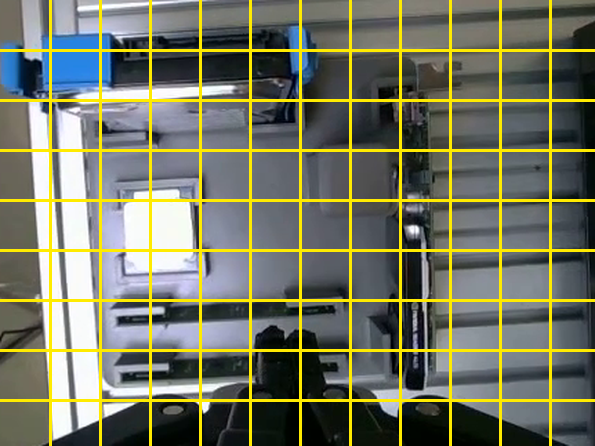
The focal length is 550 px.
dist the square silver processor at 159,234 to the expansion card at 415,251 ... 0.155m
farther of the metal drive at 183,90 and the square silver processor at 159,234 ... the square silver processor
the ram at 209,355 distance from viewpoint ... 0.360m
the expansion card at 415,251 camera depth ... 0.289m
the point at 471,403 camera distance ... 0.380m
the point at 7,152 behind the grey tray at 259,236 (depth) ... 0.792m
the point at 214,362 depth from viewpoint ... 0.354m
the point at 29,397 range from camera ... 1.185m
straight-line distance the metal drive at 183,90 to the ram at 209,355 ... 0.209m
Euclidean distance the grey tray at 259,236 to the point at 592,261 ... 0.213m
